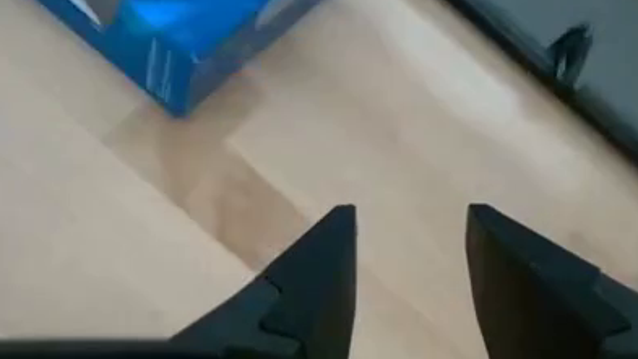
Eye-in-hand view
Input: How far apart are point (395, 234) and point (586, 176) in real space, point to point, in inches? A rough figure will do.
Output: My estimate is 8 inches.
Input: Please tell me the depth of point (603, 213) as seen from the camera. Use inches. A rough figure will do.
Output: Maybe 16 inches.
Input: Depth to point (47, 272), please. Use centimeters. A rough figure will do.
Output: 27 centimeters.
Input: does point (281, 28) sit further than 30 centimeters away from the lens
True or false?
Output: true
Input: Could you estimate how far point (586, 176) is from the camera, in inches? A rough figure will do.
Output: I'd say 16 inches.
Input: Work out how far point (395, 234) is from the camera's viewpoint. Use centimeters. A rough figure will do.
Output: Looks like 34 centimeters.
